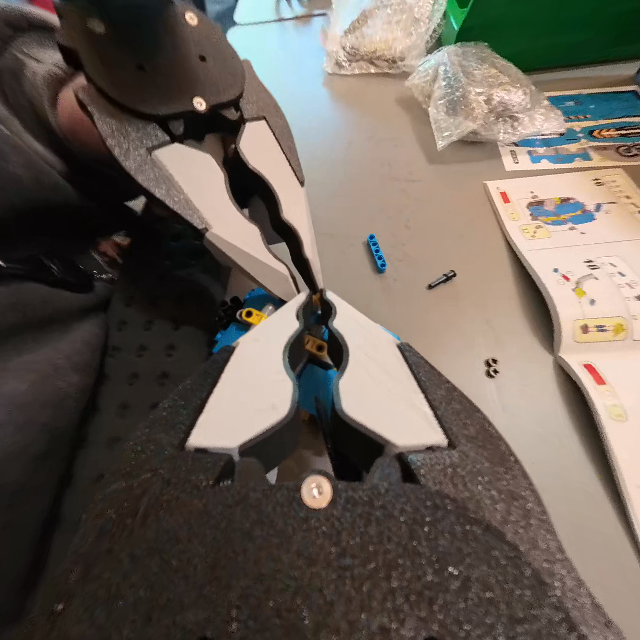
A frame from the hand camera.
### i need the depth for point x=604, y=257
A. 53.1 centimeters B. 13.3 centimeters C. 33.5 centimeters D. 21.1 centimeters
D.

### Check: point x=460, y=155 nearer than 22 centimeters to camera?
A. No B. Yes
A.

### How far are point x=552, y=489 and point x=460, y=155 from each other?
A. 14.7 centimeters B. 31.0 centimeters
B.

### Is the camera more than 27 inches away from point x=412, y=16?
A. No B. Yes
A.

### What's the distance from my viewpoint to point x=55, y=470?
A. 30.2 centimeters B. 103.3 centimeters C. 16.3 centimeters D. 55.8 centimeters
C.

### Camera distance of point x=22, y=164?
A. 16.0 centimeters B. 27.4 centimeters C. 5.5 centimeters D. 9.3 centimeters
A.

